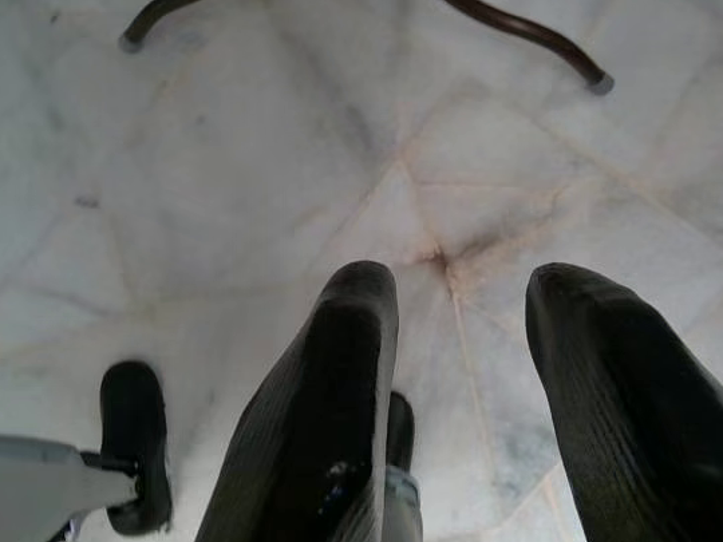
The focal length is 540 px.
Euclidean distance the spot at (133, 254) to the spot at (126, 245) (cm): 1.6
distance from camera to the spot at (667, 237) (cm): 66.2
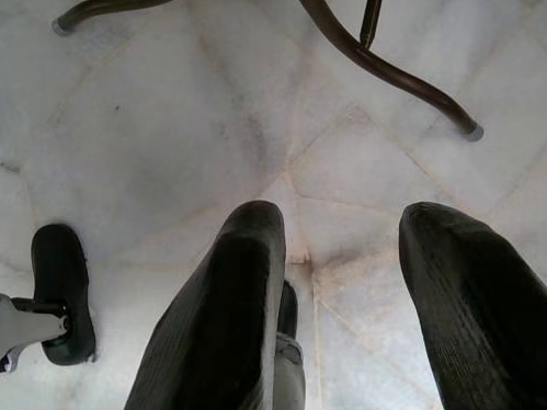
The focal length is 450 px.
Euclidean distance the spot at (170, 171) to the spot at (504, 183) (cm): 49.5
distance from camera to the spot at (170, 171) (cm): 65.9
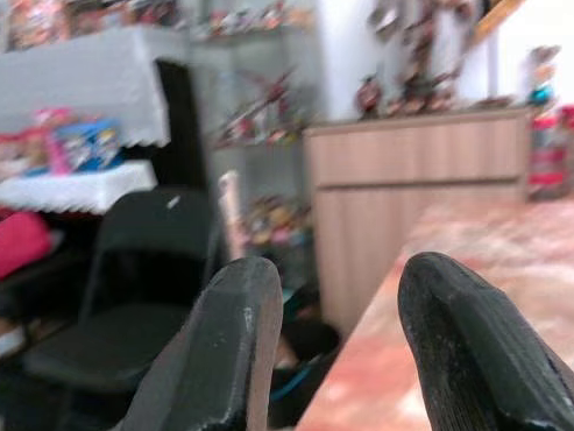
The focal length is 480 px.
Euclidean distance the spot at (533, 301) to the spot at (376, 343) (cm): 18.9
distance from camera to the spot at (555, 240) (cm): 69.6
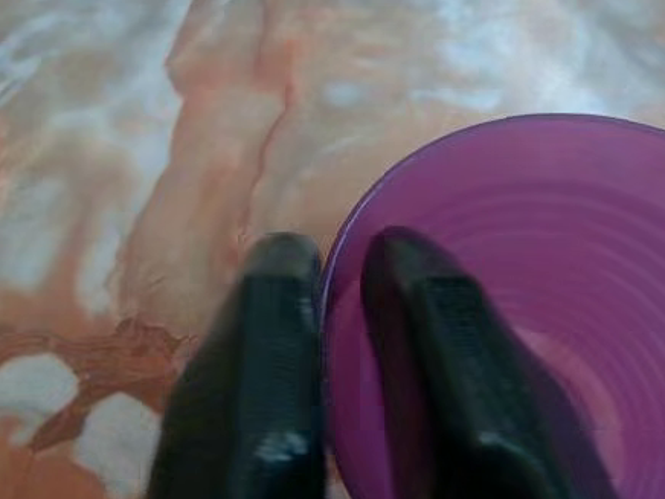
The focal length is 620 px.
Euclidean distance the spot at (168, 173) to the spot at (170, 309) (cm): 5.0
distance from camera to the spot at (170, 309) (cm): 18.1
